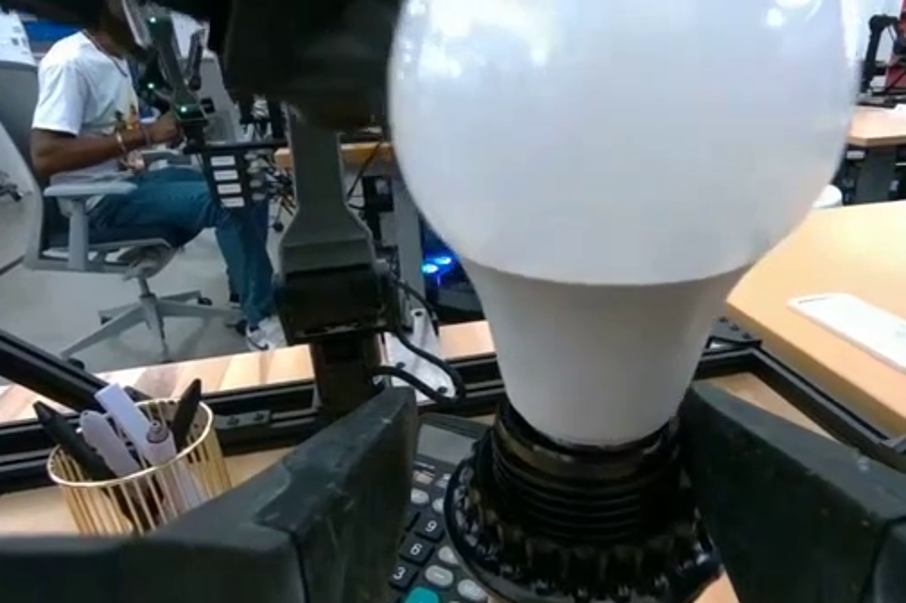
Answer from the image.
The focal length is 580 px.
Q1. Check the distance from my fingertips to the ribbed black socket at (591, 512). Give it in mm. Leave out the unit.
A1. 20

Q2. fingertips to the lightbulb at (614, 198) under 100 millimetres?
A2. Yes

